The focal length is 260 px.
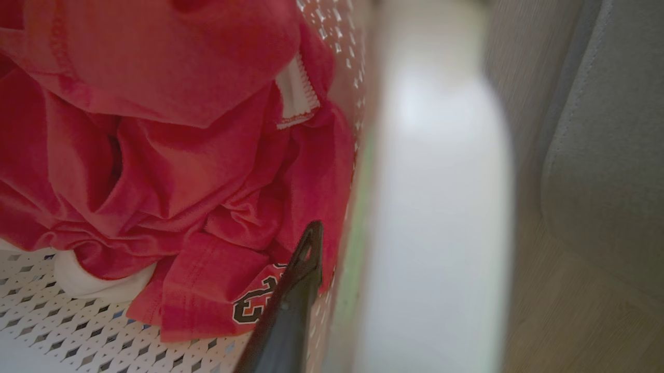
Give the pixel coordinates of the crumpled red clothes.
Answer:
(156, 156)

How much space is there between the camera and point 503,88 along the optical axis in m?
0.32
